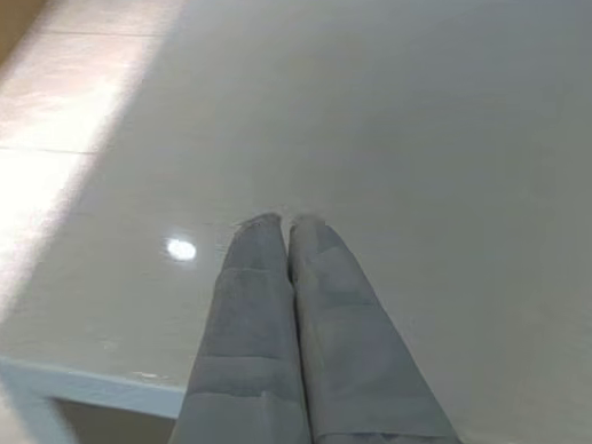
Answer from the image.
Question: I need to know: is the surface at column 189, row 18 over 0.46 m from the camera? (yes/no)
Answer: Yes.

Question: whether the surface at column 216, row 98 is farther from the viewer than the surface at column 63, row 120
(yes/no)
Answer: No.

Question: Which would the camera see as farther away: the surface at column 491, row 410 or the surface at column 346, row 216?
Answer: The surface at column 346, row 216.

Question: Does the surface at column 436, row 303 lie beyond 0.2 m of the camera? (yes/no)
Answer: Yes.

